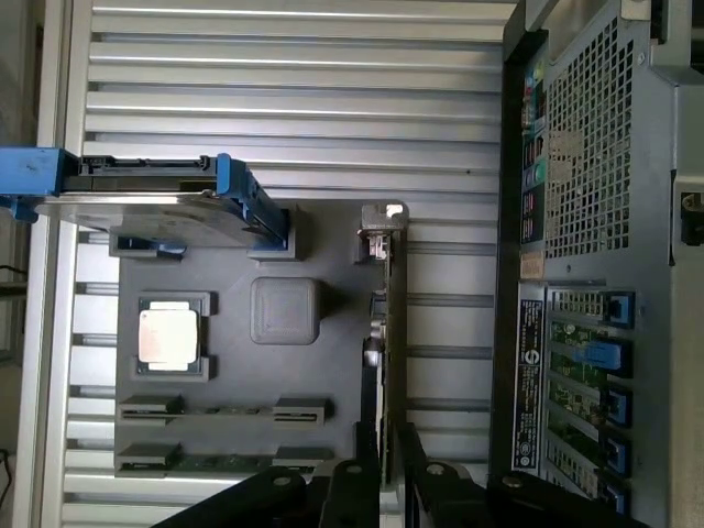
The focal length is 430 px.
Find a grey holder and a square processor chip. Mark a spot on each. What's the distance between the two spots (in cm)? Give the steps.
Grey holder: at (284, 308), depth ≈ 18.0 cm
Square processor chip: at (168, 336), depth ≈ 30.2 cm
Offset in the image plane ≈ 10.5 cm
Depth offset = 30.2 - 18.0 = 12.2 cm
Distance = sqrt(offset in the image plane^2 + depth offset^2) = sqrt(10.5^2 + 12.2^2) = 16.1 cm
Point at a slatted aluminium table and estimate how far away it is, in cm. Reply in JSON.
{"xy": [298, 99], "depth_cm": 33.2}
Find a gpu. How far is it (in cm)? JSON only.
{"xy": [388, 319], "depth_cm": 24.8}
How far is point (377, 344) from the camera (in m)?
0.249
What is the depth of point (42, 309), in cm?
32.6
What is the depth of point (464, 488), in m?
0.095
